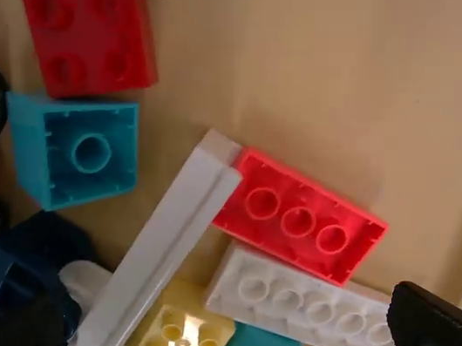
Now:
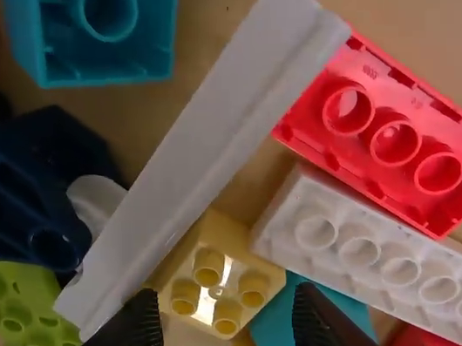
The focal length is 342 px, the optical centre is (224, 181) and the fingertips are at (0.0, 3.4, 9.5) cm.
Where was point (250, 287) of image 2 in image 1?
[207, 337]
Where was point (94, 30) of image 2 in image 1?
[82, 167]
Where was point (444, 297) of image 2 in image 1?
[356, 329]
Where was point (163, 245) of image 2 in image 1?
[138, 313]
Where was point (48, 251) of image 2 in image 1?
[50, 327]
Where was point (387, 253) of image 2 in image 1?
[308, 299]
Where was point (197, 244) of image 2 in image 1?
[162, 307]
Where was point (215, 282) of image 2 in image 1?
[178, 336]
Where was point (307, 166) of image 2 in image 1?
[239, 241]
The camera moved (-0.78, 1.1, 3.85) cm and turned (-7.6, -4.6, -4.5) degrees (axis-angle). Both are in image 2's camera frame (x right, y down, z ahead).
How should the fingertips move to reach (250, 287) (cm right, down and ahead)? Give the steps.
Same point in image 1: (207, 337)
Lens distortion: small
With the camera's turn undone = (207, 337) rotated by (7.6, 4.6, 4.5) degrees = (225, 284)
Disparity in x = 225 - 250 = -25 px
Pixels from centre = 225 - 224 = 1 px
Depth = (focal length × move right - pixels from centre × move ahead) / disparity = (342 × (-0.78) - 1 × 3.85) / (-25) = (-266.76 - 3.85) / (-25) = -270.61 / (-25) = 10.8 cm
Right of the camera = (x - centre x) × depth / focal length = (250 - 224) × 10.8 / 342 = 0.8 cm
Down from the camera = (y - centre y) × depth / focal length = (287 - 181) × 10.8 / 342 = 3.3 cm
From the fingertips = (right, down, depth) - fingertips = (0.8, 3.3, 10.8) - (0.0, 3.4, 9.5) = (0.8, -0.1, 1.3) cm
Would the fingertips close on that exact spot? maybe
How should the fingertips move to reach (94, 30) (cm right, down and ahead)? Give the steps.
Same point in image 1: (82, 167)
Lens distortion: small
With the camera's turn undone = (82, 167) rotated by (7.6, 4.6, 4.5) degrees = (114, 112)
Disparity in y = 112 - 30 = 82 px
Pixels from centre = 112 - 181 = -69 px
Depth = (focal length × move down - pixels from centre × move ahead) / disparity = (342 × 1.1 - (-69) × 3.85) / 82 = (376.2 - (-265.65)) / 82 = 641.85 / 82 = 7.8 cm
Right of the camera = (x - centre x) × depth / focal length = (94 - 224) × 7.8 / 342 = -3.0 cm
Down from the camera = (y - centre y) × depth / focal length = (30 - 181) × 7.8 / 342 = -3.4 cm
From the fingertips = (right, down, depth) - fingertips = (-3.0, -3.4, 7.8) - (0.0, 3.4, 9.5) = (-3.0, -6.8, -1.7) cm
Would the fingertips close on that exact spot? no
